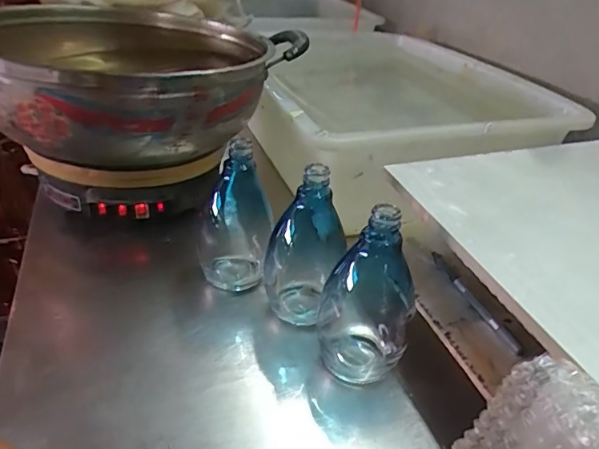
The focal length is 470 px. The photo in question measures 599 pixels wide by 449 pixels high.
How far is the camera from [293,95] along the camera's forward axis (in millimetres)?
911

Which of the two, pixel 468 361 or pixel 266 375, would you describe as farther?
pixel 266 375

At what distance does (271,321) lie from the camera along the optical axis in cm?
44.7

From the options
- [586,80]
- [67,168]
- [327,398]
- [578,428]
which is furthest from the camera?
[586,80]

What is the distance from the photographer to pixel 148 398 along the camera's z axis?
35.3cm

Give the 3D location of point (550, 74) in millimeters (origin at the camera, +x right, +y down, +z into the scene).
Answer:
(412, -245, 773)

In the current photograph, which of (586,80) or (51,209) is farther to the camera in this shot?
(586,80)

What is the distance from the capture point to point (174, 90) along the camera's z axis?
1.456 feet

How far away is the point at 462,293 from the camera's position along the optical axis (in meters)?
0.39

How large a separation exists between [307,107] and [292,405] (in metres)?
0.67

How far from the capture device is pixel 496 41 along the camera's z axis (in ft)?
2.77

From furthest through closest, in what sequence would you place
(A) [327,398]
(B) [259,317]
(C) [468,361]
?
(B) [259,317]
(A) [327,398]
(C) [468,361]

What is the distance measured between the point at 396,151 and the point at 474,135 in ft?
0.29

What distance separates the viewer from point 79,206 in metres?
0.52

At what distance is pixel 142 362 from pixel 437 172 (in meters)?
0.30

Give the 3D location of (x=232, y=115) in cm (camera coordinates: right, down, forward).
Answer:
(-7.1, -11.6, 50.3)

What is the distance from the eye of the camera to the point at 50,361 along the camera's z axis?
39.0cm

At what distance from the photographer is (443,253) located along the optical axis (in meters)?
0.43

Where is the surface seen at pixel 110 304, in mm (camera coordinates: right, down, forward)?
(-191, 81, 477)

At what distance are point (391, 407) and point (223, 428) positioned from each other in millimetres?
131

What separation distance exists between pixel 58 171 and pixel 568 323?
0.49m

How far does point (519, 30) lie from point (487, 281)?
2.177ft

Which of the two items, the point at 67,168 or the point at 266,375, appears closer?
the point at 266,375
